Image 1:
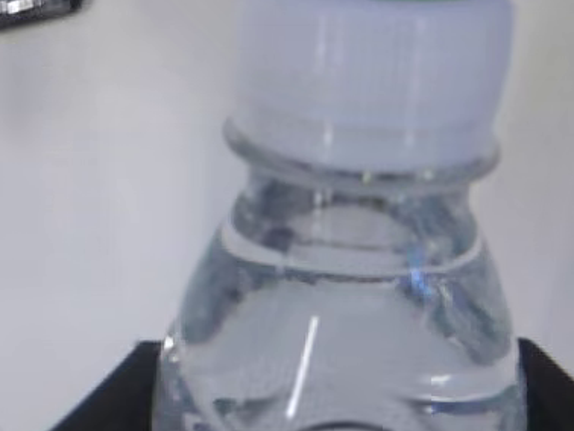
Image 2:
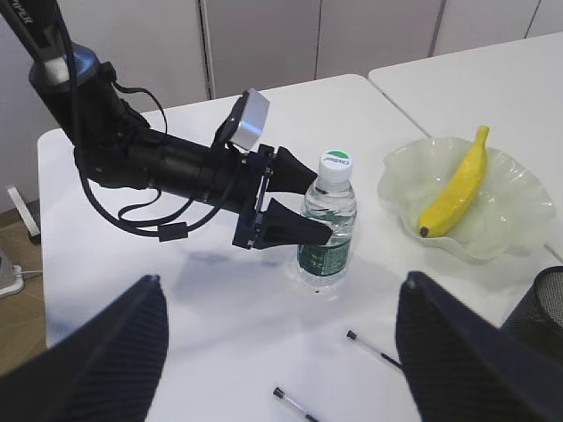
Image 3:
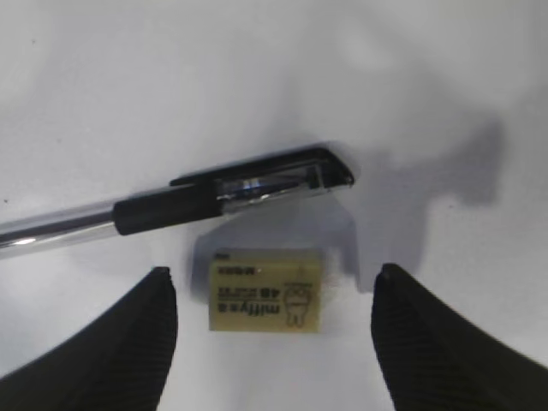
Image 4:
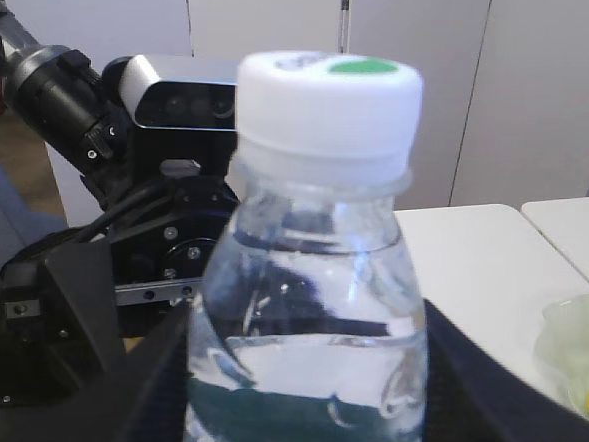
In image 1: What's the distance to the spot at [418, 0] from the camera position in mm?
257 mm.
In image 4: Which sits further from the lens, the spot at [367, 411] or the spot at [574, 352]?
The spot at [574, 352].
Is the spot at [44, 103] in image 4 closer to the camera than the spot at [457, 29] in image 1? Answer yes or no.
No.
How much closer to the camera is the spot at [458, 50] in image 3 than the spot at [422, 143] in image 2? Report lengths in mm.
525 mm.
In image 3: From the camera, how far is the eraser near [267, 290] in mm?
119 mm.
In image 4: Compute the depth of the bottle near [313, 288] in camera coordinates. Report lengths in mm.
97 mm.
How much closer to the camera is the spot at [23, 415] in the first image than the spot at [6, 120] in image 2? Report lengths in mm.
1051 mm.
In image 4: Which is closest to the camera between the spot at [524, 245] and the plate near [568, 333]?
The plate near [568, 333].
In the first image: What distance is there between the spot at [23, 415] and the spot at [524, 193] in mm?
208 mm.
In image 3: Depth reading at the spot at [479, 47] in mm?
114 mm.
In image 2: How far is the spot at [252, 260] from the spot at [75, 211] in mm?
268 mm.
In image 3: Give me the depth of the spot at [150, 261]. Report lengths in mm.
131 mm.
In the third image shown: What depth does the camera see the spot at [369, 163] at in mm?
122 mm.
